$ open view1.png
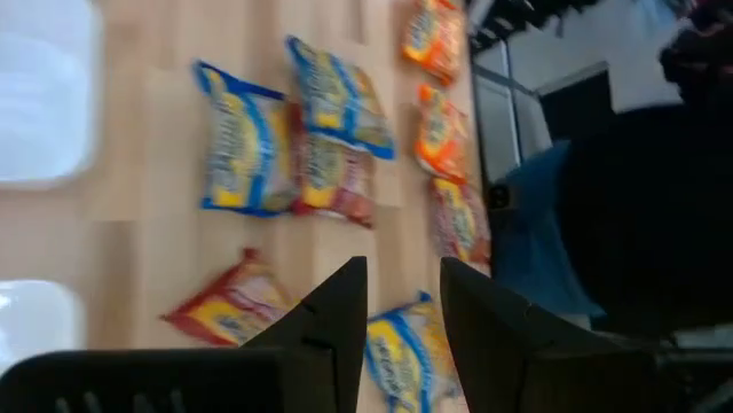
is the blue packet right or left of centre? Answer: left
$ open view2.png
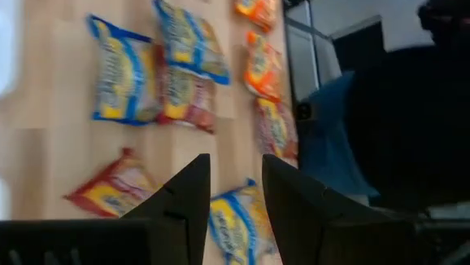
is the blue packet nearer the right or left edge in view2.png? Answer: left
